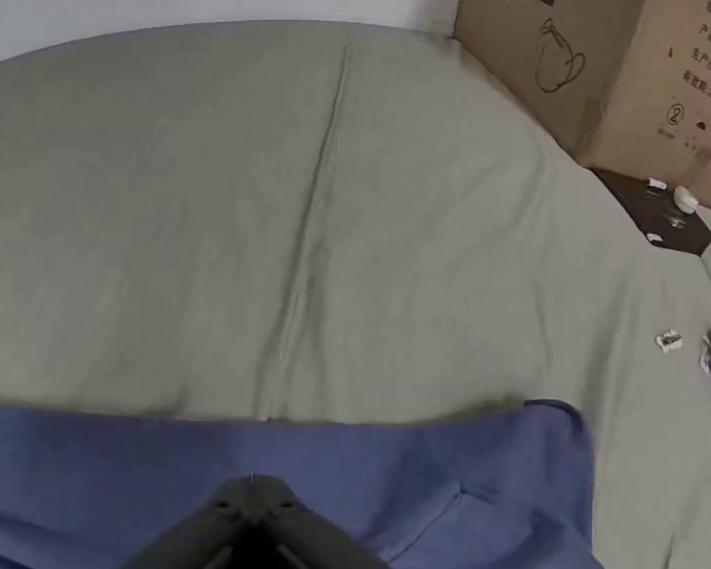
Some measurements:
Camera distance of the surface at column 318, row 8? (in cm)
86.2 cm
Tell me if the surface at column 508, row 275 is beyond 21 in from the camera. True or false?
false
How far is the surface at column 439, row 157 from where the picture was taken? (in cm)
48.1 cm
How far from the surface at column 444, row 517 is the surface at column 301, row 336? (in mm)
155 mm
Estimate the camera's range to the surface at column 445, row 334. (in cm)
31.1 cm
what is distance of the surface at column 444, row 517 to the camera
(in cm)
21.7 cm
